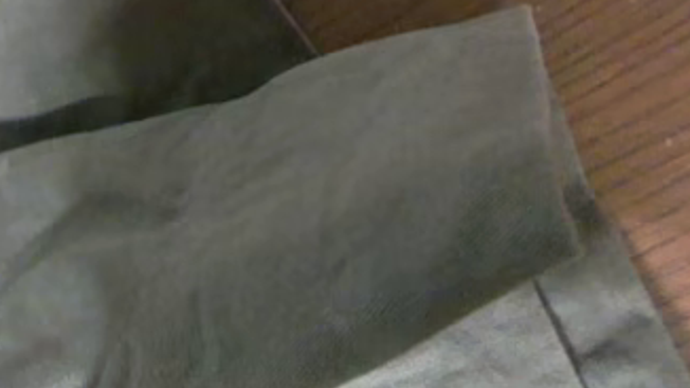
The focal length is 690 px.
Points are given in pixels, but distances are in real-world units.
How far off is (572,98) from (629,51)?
14 millimetres

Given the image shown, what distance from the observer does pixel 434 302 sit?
14.8 cm

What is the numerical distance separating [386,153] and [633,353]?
71 mm

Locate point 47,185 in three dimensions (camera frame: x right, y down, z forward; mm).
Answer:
(-70, -2, 155)

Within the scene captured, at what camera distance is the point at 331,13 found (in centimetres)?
15.1

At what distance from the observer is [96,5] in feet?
0.50

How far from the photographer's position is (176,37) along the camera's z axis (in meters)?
0.15

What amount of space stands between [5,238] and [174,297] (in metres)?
0.04

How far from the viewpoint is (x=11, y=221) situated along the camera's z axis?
15.6 centimetres

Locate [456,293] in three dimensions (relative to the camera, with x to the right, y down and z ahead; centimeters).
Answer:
(2.3, 2.1, 14.7)

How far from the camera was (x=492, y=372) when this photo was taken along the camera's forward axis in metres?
0.16

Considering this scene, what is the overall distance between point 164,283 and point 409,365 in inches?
2.35

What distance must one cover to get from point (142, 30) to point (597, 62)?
9.8 centimetres

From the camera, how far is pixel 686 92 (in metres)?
0.15

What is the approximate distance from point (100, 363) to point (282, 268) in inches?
2.02

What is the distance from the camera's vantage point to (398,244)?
147 mm

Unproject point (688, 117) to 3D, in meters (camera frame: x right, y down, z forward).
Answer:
(0.070, -0.015, 0.152)

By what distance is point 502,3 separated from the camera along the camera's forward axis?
15.0 centimetres
